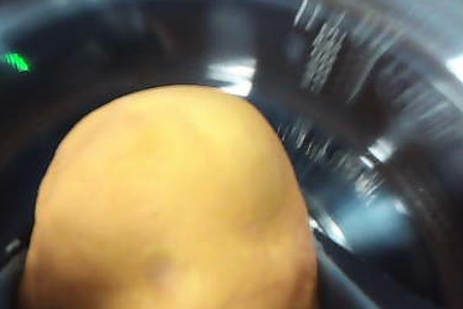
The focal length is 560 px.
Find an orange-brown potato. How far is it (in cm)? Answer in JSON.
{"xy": [171, 268], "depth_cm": 8.8}
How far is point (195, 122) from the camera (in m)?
0.10
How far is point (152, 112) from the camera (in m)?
0.10
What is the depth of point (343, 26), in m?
0.16
